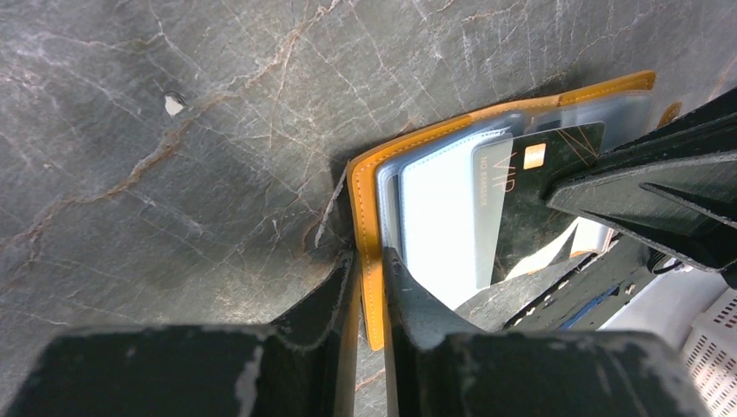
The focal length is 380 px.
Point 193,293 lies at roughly 12.3 centimeters from the camera.
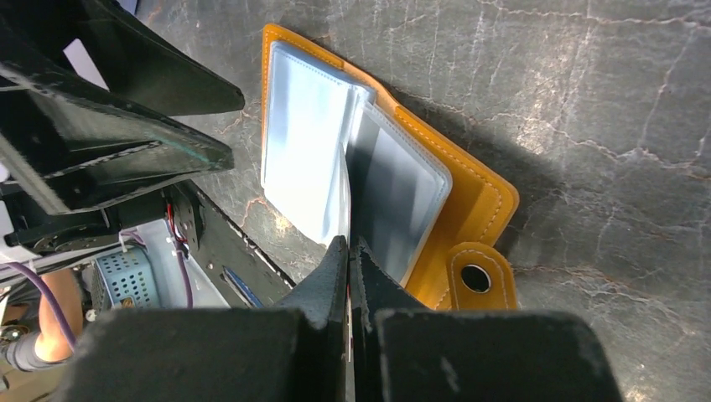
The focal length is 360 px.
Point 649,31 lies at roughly 8.7 centimeters from the camera.
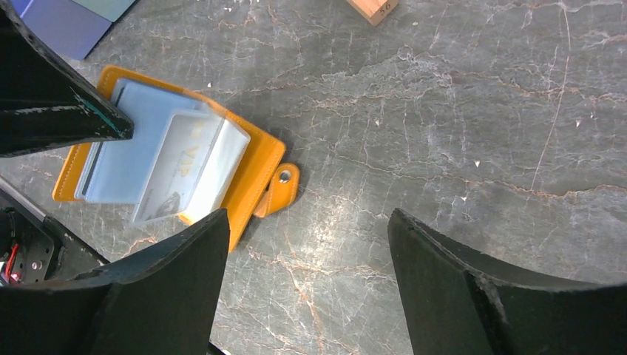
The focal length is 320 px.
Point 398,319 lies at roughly 21.5 centimeters from the camera.
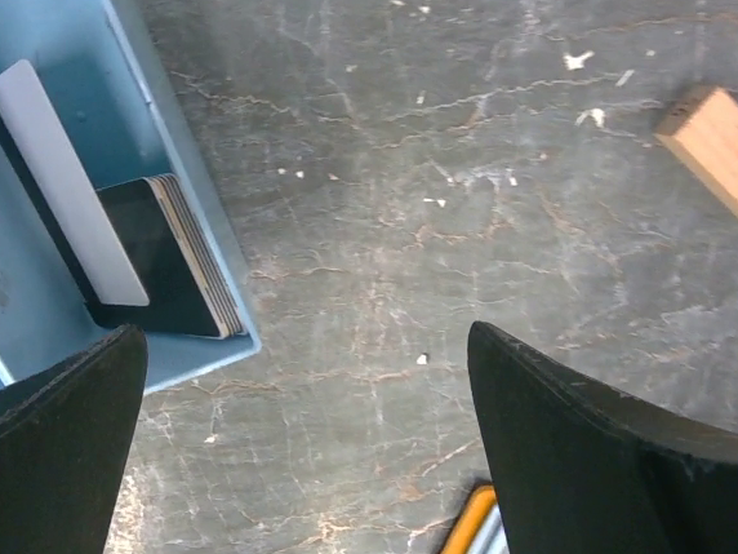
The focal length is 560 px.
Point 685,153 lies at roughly 23.9 centimeters from the camera.
